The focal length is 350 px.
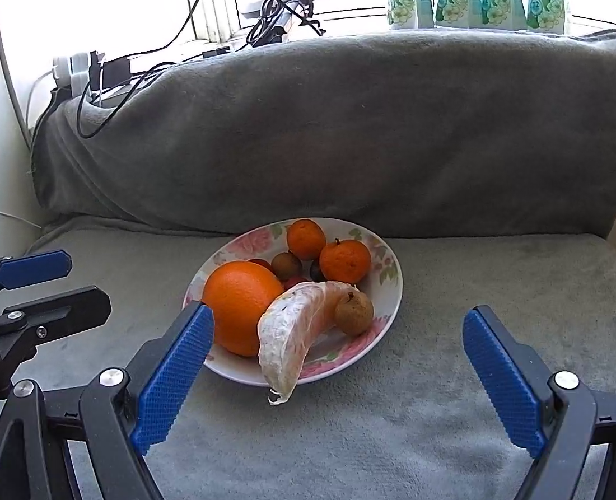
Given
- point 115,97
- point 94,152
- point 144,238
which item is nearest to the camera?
point 115,97

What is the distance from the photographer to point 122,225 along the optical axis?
1.488 feet

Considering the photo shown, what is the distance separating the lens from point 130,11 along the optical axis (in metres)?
0.63

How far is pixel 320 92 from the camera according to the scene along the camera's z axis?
260mm

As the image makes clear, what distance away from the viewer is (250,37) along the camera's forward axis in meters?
0.34

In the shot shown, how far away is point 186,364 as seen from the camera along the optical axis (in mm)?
96

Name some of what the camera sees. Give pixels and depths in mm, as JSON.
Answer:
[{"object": "white floral china plate", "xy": [387, 303], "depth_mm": 241}, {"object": "grey plush couch seat", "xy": [418, 420], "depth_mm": 191}, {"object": "peeled pale citrus segment", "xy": [287, 342], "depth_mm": 189}]

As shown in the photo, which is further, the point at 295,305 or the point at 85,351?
the point at 85,351

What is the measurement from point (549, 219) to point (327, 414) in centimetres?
26.4

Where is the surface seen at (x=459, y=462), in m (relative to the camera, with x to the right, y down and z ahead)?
(0.084, 0.128, 0.160)

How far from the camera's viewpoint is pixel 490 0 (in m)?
0.30

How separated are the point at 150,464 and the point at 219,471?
5.4 cm

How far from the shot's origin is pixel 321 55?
244mm

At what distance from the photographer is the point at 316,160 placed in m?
0.31

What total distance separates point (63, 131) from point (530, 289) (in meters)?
0.58

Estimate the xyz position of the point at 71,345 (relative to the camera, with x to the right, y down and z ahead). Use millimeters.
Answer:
(-248, 106, 291)

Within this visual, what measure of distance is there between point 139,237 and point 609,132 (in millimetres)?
540

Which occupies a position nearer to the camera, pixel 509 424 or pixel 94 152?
pixel 509 424
